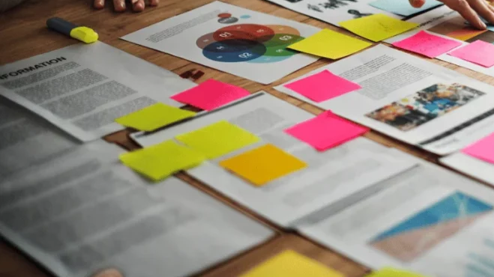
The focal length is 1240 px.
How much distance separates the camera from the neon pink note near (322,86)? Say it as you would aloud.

Five feet

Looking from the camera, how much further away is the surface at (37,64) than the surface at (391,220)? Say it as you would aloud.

One foot

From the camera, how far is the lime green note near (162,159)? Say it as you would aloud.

Five feet

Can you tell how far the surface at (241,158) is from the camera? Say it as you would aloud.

Five feet

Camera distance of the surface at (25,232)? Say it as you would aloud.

Four feet

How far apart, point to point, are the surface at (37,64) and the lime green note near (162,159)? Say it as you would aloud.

One foot

